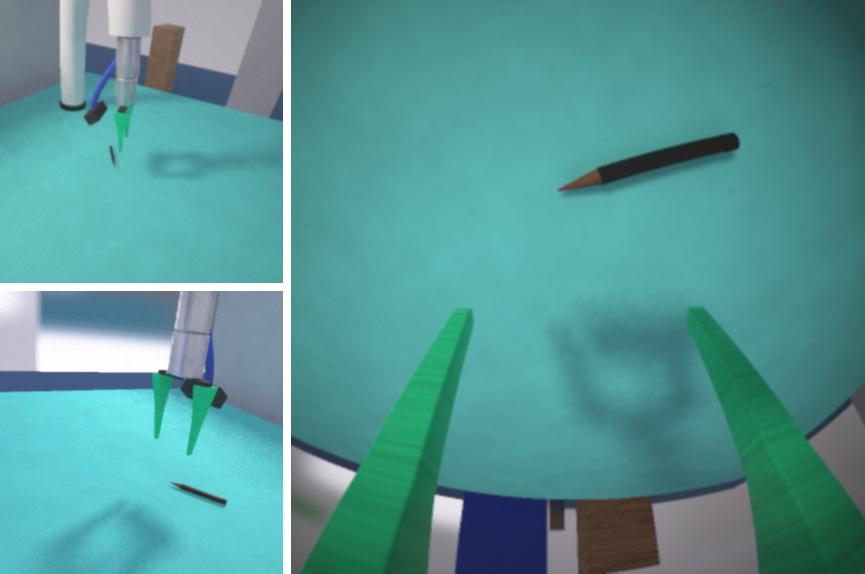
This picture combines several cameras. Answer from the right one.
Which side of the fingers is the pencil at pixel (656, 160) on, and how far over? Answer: Right by 37 mm
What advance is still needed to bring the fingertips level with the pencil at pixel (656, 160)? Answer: 62 mm
